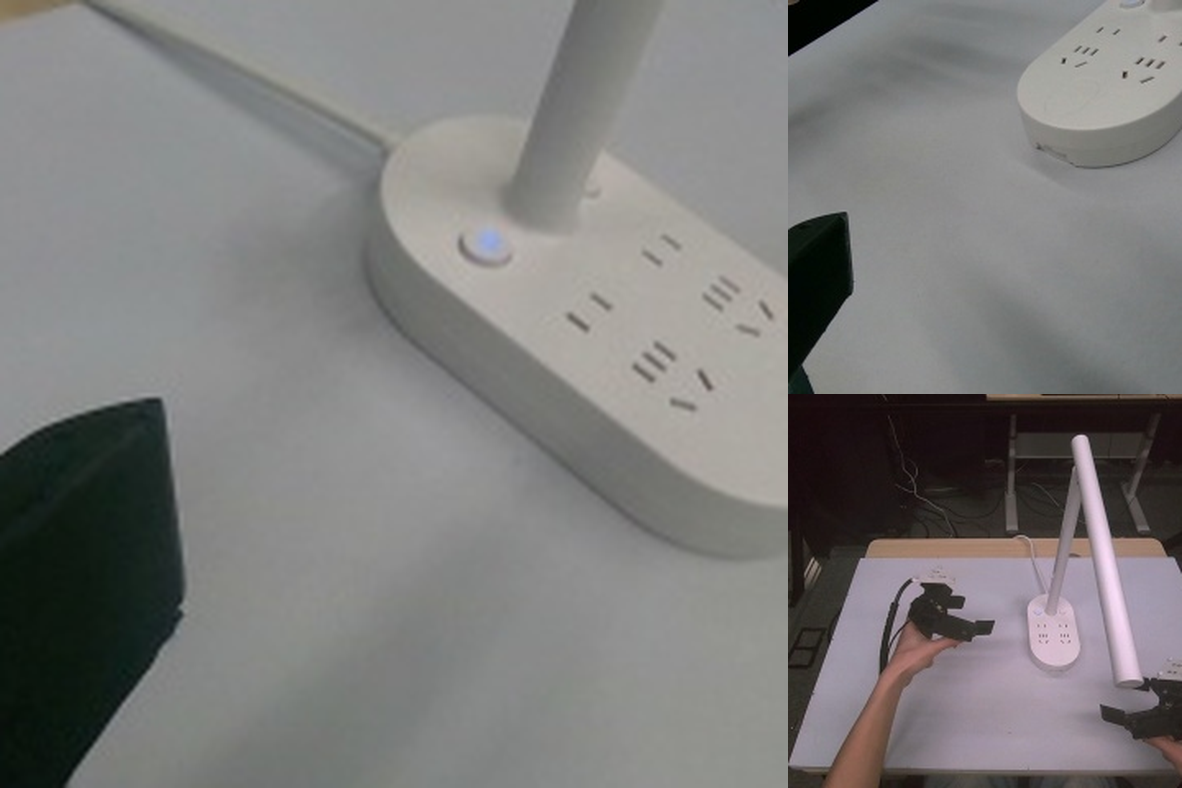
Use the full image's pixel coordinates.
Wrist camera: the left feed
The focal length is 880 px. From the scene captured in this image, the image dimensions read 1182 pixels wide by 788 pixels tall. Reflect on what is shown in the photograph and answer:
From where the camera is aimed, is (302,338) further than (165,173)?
No

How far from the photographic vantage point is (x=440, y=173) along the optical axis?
0.921ft

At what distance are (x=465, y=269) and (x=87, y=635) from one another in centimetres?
19.4

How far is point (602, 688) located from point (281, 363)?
0.127 metres

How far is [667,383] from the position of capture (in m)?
0.243

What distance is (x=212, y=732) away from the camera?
0.203 metres

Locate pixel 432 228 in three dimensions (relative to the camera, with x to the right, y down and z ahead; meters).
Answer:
(0.012, -0.049, 0.265)

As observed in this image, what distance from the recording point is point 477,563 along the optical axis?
23.5 centimetres

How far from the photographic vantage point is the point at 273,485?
0.240 metres

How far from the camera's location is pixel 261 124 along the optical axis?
32.7 centimetres

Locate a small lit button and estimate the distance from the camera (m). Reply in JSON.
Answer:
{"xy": [485, 249], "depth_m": 0.259}

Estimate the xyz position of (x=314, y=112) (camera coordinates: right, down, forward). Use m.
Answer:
(-0.027, -0.101, 0.320)

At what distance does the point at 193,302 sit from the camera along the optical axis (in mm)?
273

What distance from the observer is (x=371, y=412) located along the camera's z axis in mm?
259

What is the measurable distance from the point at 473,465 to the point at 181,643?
0.090m

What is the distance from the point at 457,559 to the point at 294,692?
2.10 inches

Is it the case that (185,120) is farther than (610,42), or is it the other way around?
(185,120)

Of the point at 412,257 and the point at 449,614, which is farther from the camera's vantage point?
the point at 412,257
